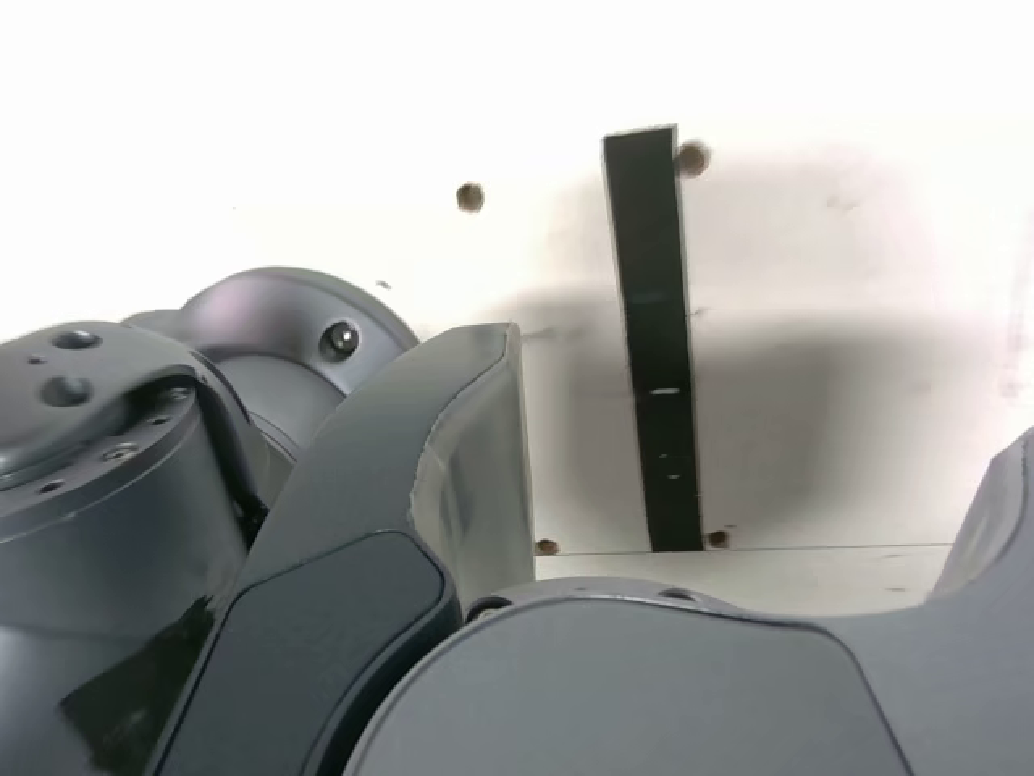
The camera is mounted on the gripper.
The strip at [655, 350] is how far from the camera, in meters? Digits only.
0.202

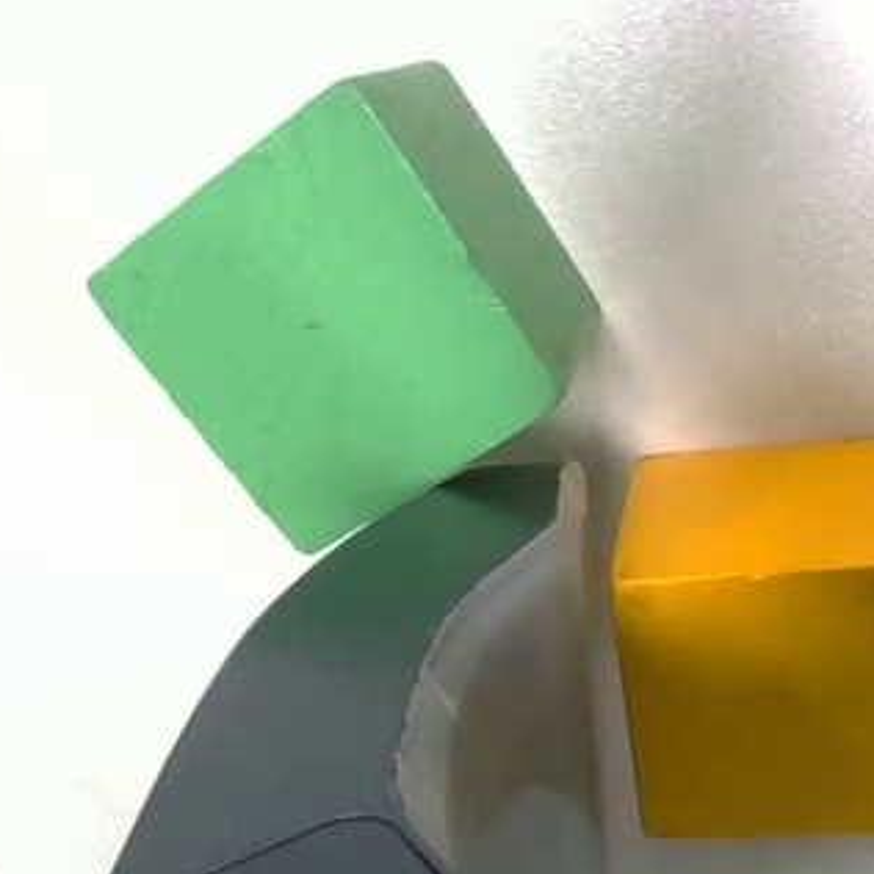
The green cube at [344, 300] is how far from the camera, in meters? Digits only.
0.117

